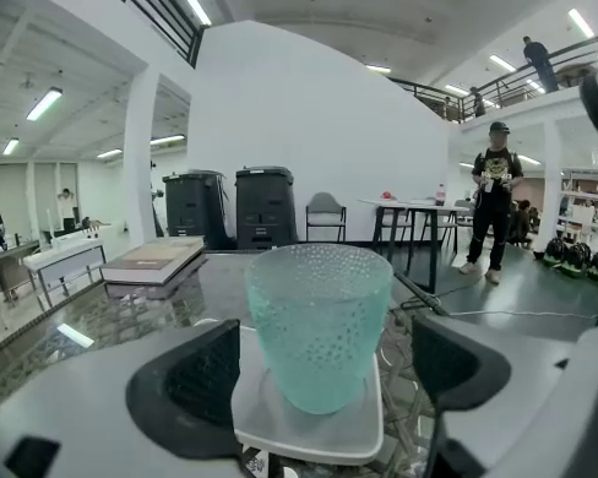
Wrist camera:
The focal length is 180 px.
**Could you figure out which of the spot at (x=295, y=153) and the book located at (x=155, y=260) is farther away?**
the spot at (x=295, y=153)

**From the spot at (x=207, y=261), how far is the spot at (x=450, y=227)? Measure in centimeters. Round it.**
274 cm

